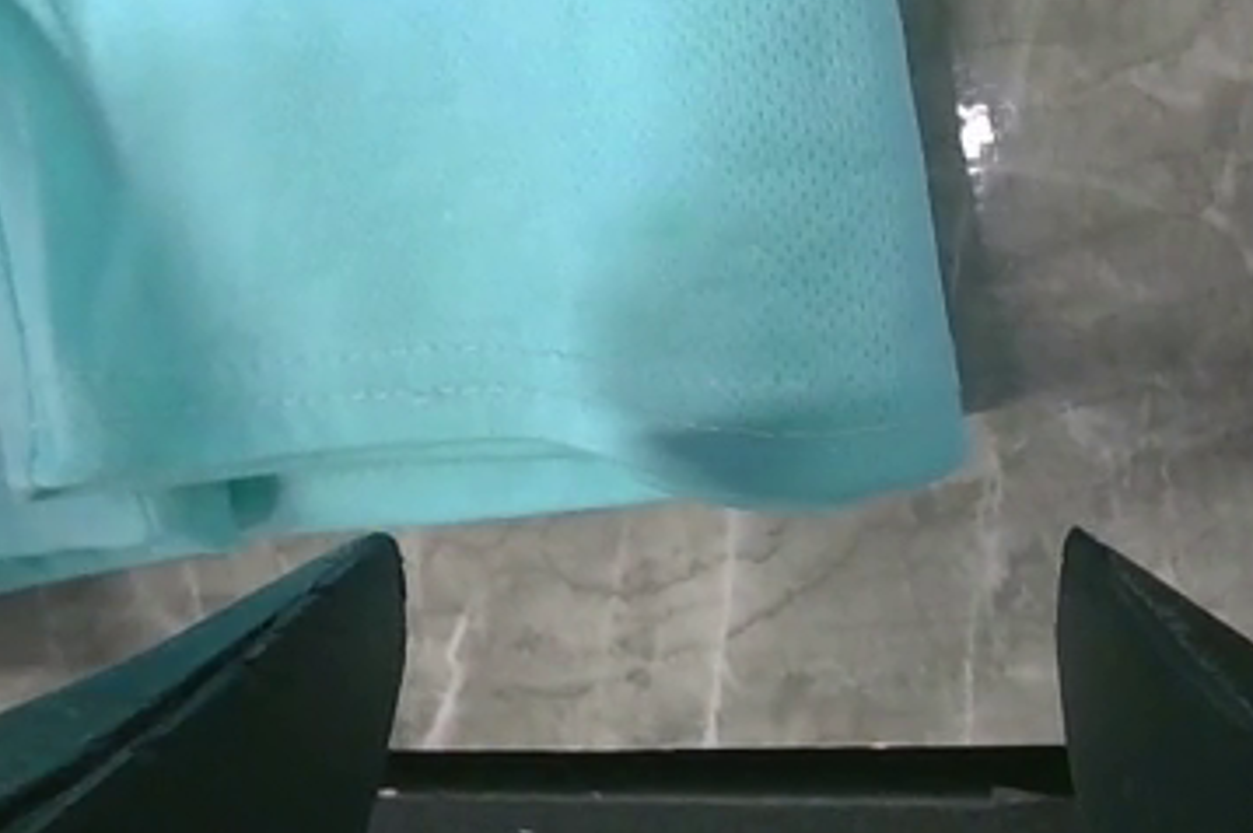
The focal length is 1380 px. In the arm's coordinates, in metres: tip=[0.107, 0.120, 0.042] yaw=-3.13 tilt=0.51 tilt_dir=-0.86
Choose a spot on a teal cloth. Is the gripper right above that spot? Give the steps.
Teal cloth: at (260, 61)
Spot straight below the gripper: (784, 492)
Offset right in the picture: about -0.080 m
Offset up in the picture: about 0.041 m
Picture right, in the arm's axes = (cos(yaw), sin(yaw)) = (cos(-3.13), sin(-3.13)) = (-1.000, -0.012)
Picture up, in the arm's axes = (-sin(yaw), cos(yaw)) = (0.012, -1.000)
Move = offset right * picture right + offset up * picture up = -0.080 * (-1.000, -0.012) + 0.041 * (0.012, -1.000) = (0.080, -0.040) m
Goal = tip + move = (0.107, 0.120) + (0.080, -0.040) = (0.187, 0.080) m
Length of the move = sqrt(0.080^2 + (-0.040)^2) = 0.089 m
Lined up (within 0.02 m)? 0.089 >= 0.02, so no
